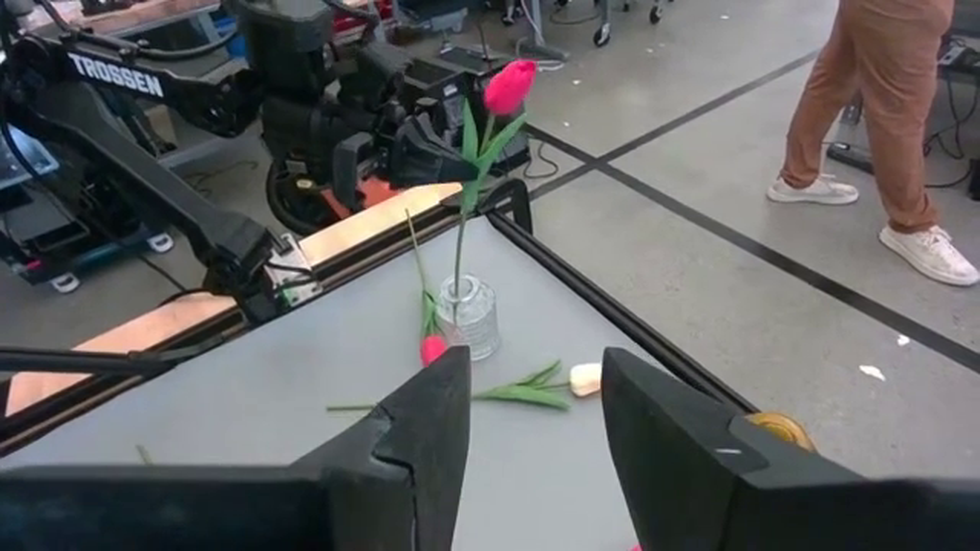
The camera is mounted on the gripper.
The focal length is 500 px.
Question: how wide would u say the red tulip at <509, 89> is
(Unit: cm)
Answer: Around 3.0 cm.

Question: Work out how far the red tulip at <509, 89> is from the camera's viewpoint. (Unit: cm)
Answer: Around 40.5 cm.

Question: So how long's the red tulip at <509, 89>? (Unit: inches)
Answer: Around 2.1 in.

